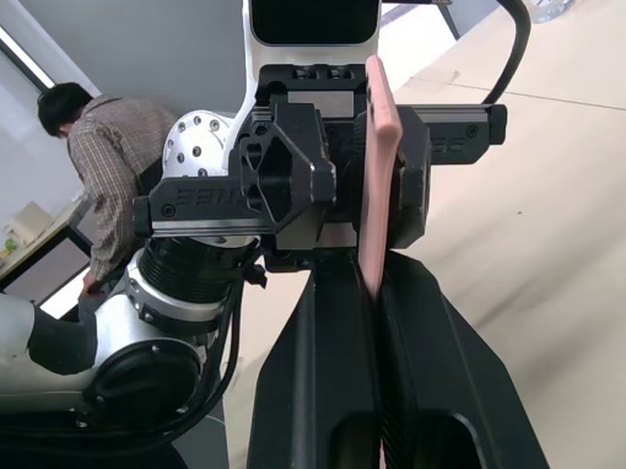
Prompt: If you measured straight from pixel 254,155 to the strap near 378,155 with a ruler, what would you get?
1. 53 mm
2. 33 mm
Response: 1

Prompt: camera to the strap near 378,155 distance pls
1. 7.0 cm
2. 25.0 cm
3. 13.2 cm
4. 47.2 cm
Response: 1

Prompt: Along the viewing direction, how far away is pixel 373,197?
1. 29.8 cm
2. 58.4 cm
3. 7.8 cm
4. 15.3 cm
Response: 3

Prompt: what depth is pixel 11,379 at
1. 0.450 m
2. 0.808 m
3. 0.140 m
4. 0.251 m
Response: 4

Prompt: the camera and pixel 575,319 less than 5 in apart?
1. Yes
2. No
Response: 2

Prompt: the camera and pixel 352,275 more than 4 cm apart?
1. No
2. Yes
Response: 2

